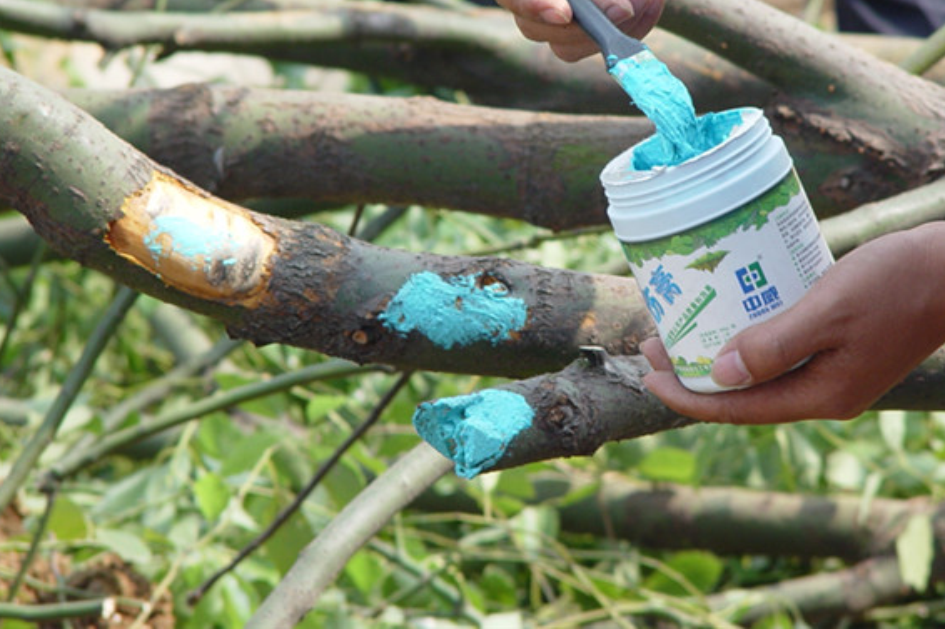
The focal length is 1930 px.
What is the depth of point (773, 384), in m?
0.90
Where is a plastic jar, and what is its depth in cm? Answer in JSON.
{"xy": [717, 242], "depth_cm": 87.6}
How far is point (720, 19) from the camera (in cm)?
119.7
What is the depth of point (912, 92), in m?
1.23
